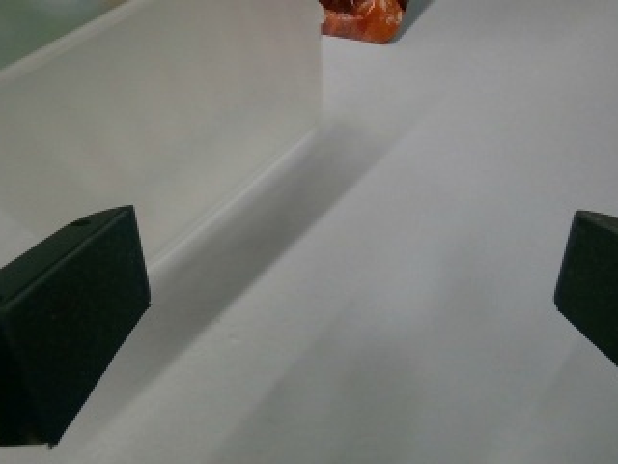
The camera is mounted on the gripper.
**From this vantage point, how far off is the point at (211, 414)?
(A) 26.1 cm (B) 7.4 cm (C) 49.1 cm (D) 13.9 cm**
(D)

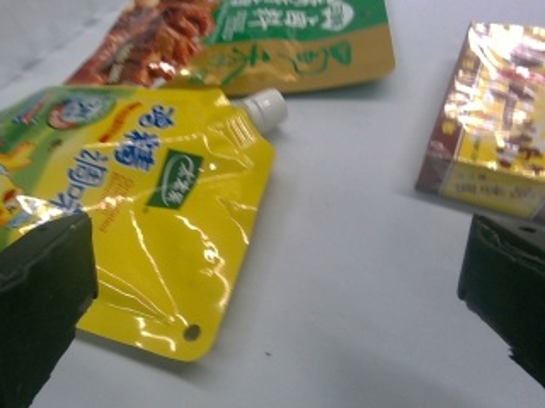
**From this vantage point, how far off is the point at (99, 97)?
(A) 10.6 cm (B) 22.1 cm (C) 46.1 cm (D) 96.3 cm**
(B)

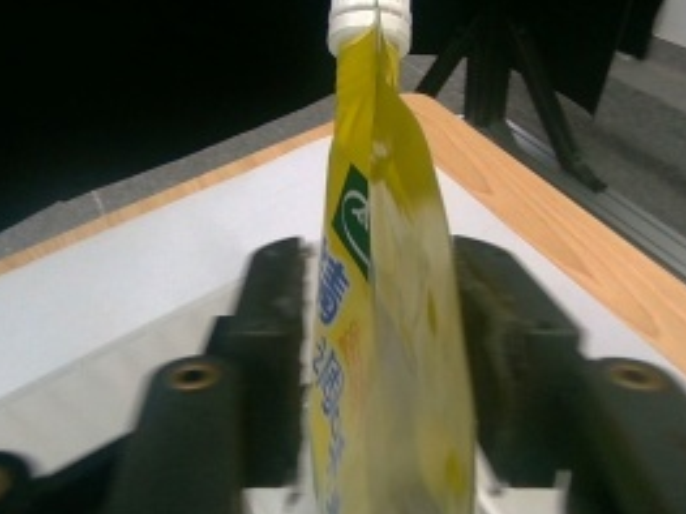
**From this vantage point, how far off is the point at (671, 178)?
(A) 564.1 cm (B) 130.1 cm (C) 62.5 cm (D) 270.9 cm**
(B)

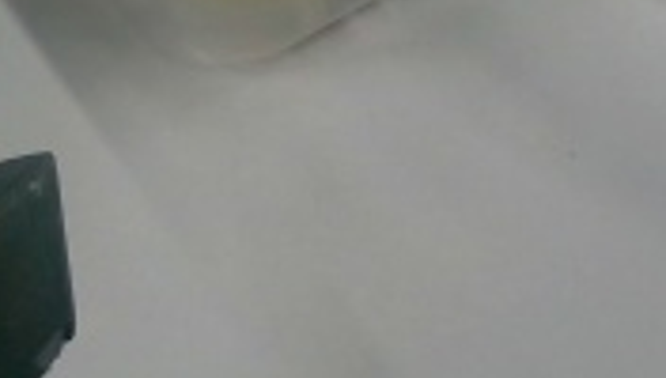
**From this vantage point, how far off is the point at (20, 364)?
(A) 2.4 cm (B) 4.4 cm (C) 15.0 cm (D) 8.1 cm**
(D)

